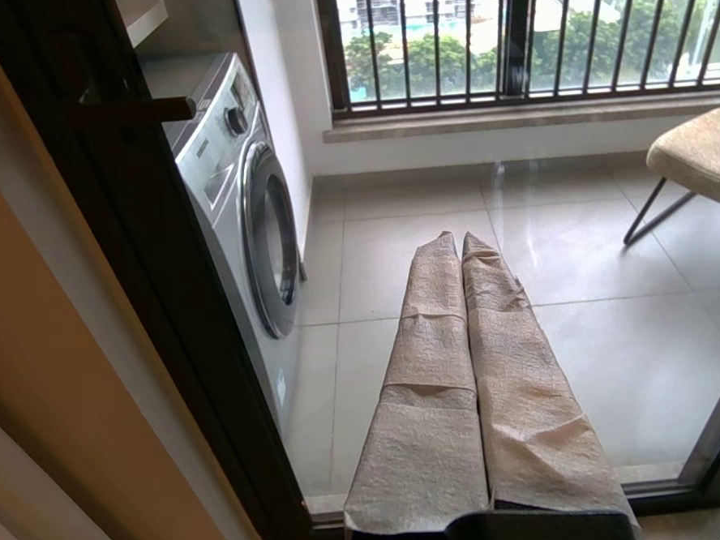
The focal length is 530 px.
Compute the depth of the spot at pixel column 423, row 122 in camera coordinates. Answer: I'd estimate 2.01 metres.
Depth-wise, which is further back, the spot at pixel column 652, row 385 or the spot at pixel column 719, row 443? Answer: Probably the spot at pixel column 652, row 385.
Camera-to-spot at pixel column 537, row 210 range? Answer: Approximately 1.93 metres.
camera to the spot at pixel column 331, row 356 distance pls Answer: Depth: 1.55 metres.
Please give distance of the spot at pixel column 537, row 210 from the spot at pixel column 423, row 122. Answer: About 0.54 metres apart.
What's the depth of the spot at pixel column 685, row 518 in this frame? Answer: Somewhere near 1.08 metres.
